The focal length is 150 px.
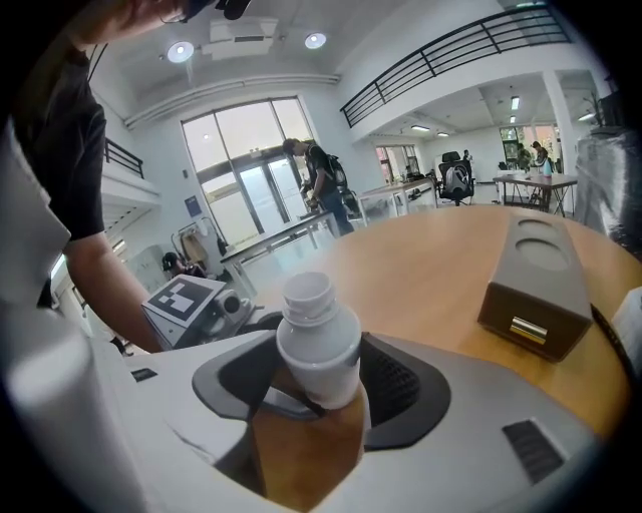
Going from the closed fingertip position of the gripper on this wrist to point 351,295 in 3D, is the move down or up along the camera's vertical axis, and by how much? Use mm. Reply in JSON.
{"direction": "down", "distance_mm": 49}

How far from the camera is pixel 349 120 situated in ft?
17.470

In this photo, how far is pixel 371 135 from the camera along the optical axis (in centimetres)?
592.4

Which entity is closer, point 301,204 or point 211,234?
point 211,234

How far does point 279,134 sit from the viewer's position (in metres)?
4.880

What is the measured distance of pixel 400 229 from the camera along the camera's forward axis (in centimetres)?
62.7

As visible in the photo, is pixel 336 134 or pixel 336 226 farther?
pixel 336 134

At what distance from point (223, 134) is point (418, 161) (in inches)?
411.96

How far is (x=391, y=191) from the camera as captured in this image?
8.098 feet

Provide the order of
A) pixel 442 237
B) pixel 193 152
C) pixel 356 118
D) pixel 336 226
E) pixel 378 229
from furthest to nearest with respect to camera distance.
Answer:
pixel 356 118 > pixel 193 152 > pixel 336 226 > pixel 378 229 > pixel 442 237

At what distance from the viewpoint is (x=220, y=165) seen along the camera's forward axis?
4.206 metres

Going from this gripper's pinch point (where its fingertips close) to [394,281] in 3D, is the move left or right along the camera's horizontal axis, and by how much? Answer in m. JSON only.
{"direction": "right", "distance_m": 0.193}

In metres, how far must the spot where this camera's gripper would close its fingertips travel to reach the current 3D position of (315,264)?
0.527

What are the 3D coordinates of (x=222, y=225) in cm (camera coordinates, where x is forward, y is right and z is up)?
(469.0, -341.9, 99.8)

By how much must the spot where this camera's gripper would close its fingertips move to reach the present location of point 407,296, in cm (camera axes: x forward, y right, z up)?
(18.7, 19.6, -3.7)

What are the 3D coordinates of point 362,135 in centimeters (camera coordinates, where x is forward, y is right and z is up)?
(515.6, 174.7, 489.9)

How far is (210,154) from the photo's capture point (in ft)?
12.889

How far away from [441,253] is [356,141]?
24.233 ft

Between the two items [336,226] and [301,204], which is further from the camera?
[301,204]

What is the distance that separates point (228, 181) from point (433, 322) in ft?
19.944

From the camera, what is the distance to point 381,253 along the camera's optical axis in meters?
0.497

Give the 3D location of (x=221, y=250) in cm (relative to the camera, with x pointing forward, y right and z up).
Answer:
(436.1, -318.9, 11.2)

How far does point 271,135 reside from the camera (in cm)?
475.8

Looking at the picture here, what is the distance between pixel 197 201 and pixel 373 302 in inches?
222.12

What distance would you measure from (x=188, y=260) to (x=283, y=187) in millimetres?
4133

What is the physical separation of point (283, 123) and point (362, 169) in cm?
396.0

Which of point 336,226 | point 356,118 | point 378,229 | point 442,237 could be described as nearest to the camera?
point 442,237
